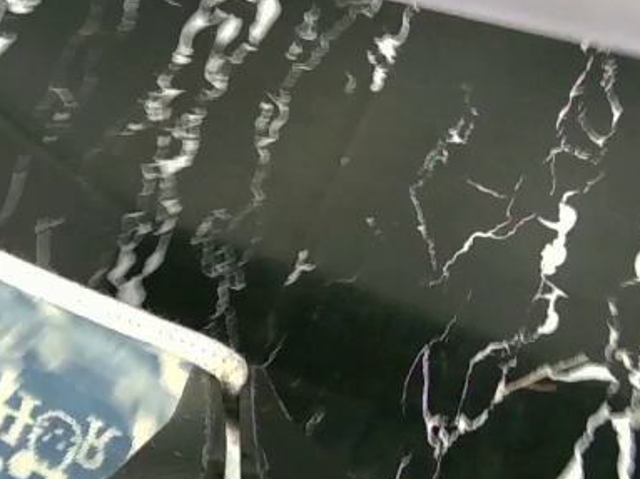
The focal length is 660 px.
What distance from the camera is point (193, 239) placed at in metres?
0.297

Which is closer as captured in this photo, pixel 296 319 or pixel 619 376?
pixel 619 376

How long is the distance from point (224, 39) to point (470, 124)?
12.5 cm

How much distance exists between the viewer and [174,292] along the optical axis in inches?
11.47

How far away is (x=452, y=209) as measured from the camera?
28.0cm

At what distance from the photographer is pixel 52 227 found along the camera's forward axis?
0.313 meters

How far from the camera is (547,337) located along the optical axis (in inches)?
10.19

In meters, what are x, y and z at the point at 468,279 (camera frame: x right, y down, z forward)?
(0.059, 0.017, 0.271)

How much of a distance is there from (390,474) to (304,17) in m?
0.210

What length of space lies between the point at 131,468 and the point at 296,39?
0.266 m

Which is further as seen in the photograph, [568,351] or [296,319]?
[296,319]

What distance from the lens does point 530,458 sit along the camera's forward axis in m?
0.247

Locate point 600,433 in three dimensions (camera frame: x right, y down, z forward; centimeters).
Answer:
(10.2, 7.1, 24.6)

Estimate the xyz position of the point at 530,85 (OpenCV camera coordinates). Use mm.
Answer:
(86, -63, 290)

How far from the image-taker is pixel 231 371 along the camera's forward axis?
0.434 ft

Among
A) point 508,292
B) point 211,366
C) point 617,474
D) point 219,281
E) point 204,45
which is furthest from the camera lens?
point 204,45

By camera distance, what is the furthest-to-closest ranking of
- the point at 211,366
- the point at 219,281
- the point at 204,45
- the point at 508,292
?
the point at 204,45 > the point at 219,281 > the point at 508,292 > the point at 211,366

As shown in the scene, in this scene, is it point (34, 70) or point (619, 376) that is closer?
point (619, 376)

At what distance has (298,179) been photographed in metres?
0.296

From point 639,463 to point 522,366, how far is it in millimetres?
51

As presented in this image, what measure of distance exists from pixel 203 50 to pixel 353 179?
104 mm

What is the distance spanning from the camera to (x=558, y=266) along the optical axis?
0.873ft

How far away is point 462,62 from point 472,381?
0.137m
